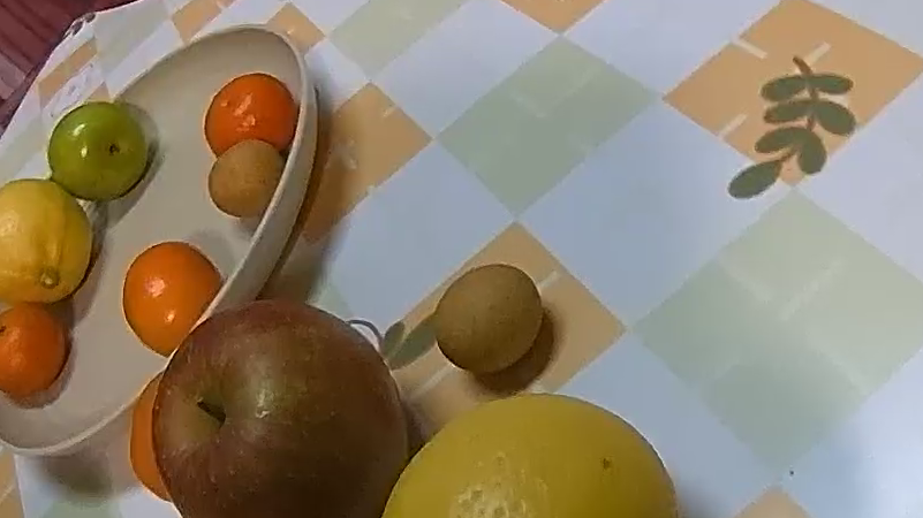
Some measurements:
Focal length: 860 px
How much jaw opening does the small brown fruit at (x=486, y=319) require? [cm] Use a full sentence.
From the image, the width of the small brown fruit at (x=486, y=319) is estimated at 2.8cm.
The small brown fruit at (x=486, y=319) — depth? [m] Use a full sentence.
The camera sees the small brown fruit at (x=486, y=319) at a depth of 0.209m.
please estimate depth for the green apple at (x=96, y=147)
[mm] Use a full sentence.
From the viewpoint of this photo, the green apple at (x=96, y=147) is 337mm away.
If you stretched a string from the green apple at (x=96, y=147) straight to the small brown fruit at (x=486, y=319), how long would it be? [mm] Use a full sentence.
Between the green apple at (x=96, y=147) and the small brown fruit at (x=486, y=319), the distance is 234mm.
